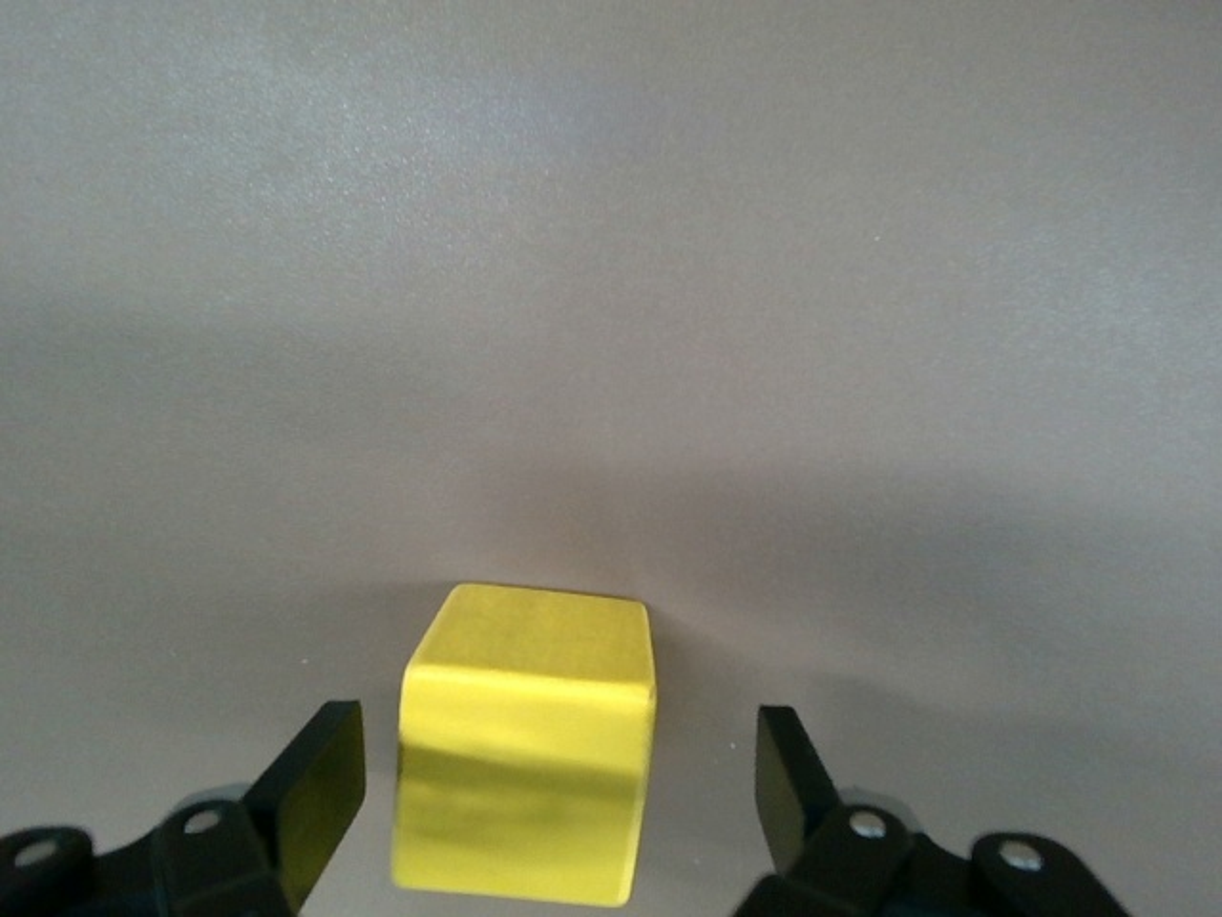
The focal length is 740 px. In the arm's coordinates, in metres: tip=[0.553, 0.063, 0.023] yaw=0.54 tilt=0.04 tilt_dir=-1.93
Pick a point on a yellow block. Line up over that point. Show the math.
Yellow block: pixel (526, 765)
Spot straight below the gripper: (567, 730)
Offset right in the image ≈ -0.005 m
Offset up in the image ≈ 0.005 m (measured parallel to the ground, though from here the point appears below the landing spot)
Image right, in the arm's axes = (cos(yaw), sin(yaw)) = (cos(0.54), sin(0.54)) = (0.858, 0.514)
Image up, in the arm's axes = (-sin(yaw), cos(yaw)) = (-0.514, 0.858)
Move = offset right × image right + offset up × image up = -0.005 × (0.858, 0.514) + 0.005 × (-0.514, 0.858) = (-0.007, 0.002) m
New position = tip + move = (0.553, 0.063) + (-0.007, 0.002) = (0.546, 0.065) m
Length of the move = √((-0.007)² + 0.002²) = 0.007 m
Already lined up (within 0.02 m)? 0.007 < 0.02, so yes
